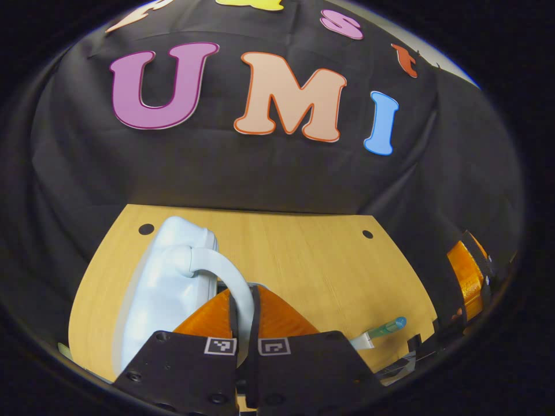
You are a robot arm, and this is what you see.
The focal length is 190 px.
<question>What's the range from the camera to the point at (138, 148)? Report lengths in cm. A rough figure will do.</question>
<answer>41 cm</answer>
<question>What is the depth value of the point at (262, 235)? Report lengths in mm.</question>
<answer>586 mm</answer>
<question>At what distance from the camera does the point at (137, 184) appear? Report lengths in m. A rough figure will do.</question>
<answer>0.49 m</answer>
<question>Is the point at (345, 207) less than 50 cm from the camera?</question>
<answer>no</answer>
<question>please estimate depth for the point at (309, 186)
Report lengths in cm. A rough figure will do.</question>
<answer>64 cm</answer>
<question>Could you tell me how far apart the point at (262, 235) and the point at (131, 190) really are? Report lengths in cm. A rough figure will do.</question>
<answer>50 cm</answer>
